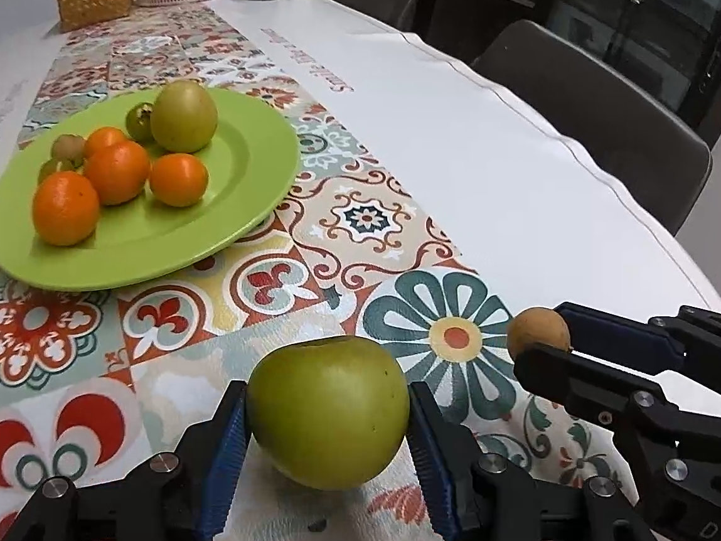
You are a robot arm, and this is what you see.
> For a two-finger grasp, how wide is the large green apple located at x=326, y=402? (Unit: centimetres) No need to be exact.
4 cm, roughly.
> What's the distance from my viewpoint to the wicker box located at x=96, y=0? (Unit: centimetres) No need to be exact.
About 50 cm.
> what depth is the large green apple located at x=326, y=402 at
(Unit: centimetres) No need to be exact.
I'd say 9 cm.
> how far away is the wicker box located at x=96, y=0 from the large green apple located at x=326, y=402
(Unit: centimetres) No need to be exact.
I get 88 cm.
